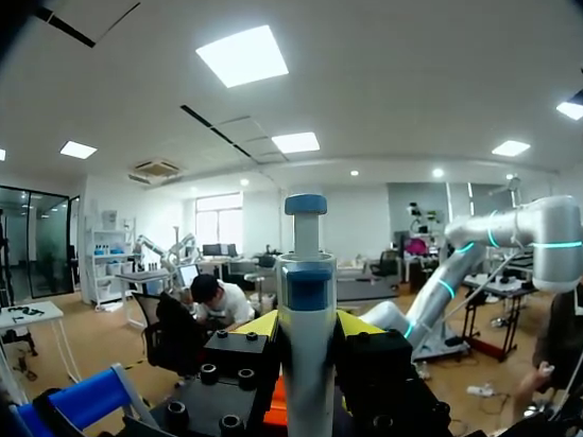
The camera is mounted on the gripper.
Distance of the point at (167,209) from camera < 38 ft? (Y/N)
Y

Which of the point at (298,104) or the pipette at (306,322) is the shorter distance from the camera?
The pipette at (306,322) is closer to the camera.

how far away is the point at (290,99) from the camera in this shot
Looks like 6.9 ft.

